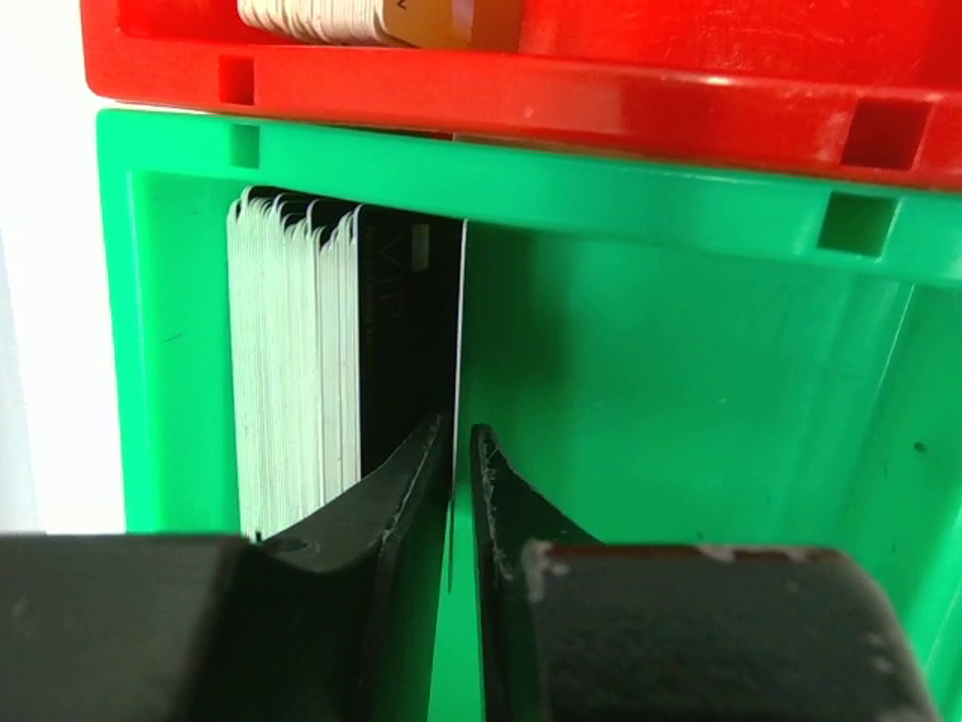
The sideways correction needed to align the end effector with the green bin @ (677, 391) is 5.8 cm to the right.
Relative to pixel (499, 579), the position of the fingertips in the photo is higher.
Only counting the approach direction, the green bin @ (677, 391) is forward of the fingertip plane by 1.4 cm.
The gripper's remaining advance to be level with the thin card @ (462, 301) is 4.1 cm.
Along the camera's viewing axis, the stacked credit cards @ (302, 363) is 13.0 cm out.
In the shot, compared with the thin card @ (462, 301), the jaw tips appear lower.
